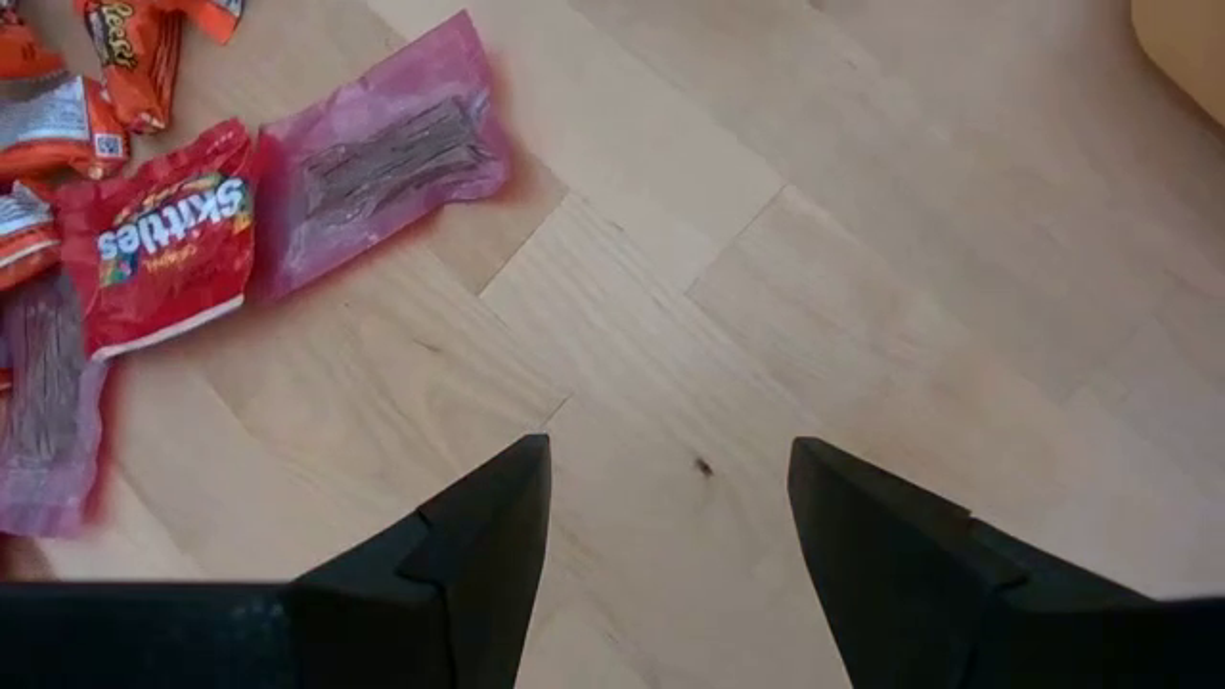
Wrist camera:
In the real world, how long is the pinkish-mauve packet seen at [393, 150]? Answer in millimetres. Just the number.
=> 94
